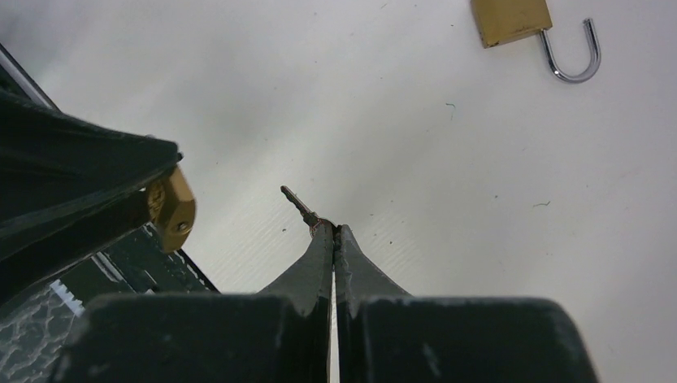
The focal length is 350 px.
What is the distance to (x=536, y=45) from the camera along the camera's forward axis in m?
0.35

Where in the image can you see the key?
(298, 203)

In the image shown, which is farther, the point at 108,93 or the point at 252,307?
the point at 108,93

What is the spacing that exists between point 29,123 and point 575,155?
16.50 inches

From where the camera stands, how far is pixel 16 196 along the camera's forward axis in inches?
4.66

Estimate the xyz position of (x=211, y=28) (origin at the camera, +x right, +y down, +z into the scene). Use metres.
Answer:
(-0.133, -0.170, 0.366)

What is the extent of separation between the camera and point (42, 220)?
0.384 feet

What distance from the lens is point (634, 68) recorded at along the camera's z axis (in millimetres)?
350

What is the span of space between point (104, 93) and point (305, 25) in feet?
0.74

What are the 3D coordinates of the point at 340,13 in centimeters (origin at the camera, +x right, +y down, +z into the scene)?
(0.2, -18.3, 36.0)

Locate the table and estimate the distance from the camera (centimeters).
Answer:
(483,199), 35.6 centimeters

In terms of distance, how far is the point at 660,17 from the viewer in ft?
1.14

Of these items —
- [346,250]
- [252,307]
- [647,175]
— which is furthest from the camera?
[647,175]

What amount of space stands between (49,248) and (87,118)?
0.31 m

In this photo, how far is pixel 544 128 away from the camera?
0.35 m

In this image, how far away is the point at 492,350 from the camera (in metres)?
0.03

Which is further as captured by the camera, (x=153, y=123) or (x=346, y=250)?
(x=153, y=123)

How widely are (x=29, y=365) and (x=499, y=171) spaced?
20.91 inches

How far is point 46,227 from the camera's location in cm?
11.9

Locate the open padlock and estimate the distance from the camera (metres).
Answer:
(511, 15), 0.338 metres
